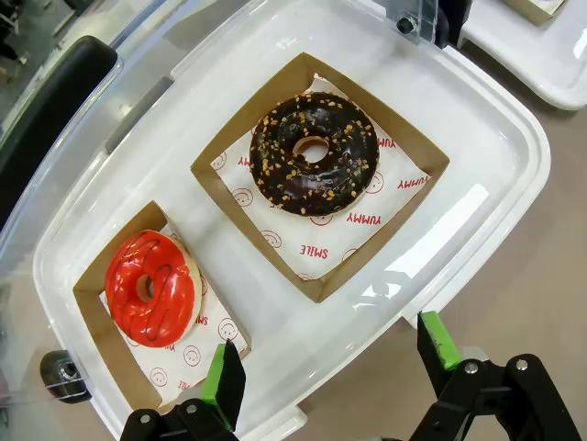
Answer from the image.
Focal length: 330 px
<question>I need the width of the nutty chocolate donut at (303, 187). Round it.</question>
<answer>4 inches.</answer>
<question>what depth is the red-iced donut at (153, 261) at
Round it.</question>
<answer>9 inches.</answer>
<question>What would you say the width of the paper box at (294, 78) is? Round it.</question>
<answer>6 inches.</answer>
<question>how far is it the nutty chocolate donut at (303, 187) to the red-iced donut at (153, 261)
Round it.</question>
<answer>5 inches.</answer>
